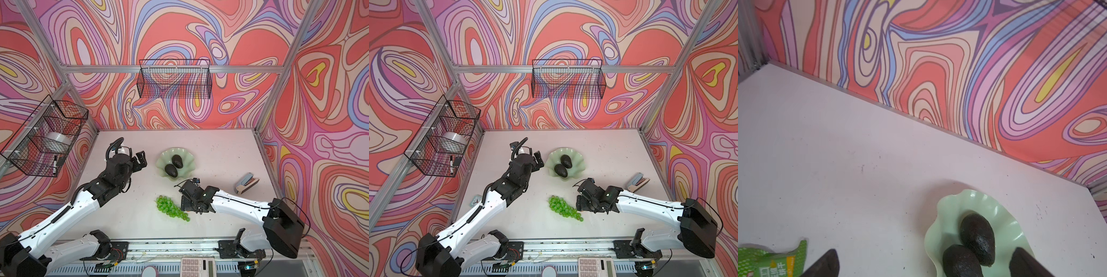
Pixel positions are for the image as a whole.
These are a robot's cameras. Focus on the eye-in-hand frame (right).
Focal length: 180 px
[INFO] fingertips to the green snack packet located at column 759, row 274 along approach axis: 8.5 centimeters
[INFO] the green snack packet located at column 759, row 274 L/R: left
